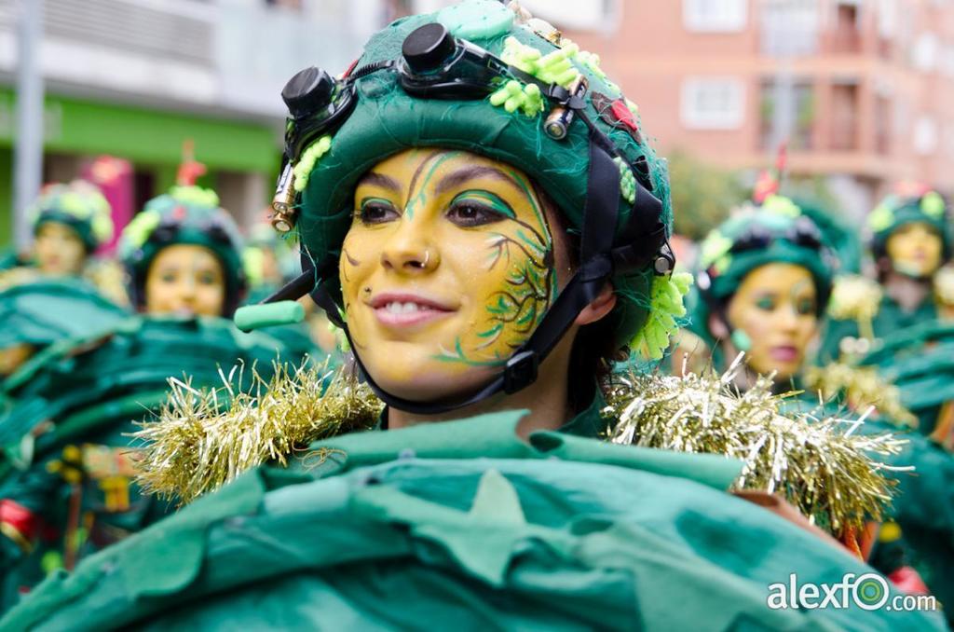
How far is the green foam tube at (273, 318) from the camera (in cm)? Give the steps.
Opposite edges: (233, 322), (305, 309)
Actual size ~ 14.6 cm
Size in the image = sqrt((305 - 233)**2 + (322 - 309)**2) = 73 px
Focal length ~ 1450 px
Depth = focal length * actual size / size in the image = 1450 * 14.6 / 73 = 290.0 cm
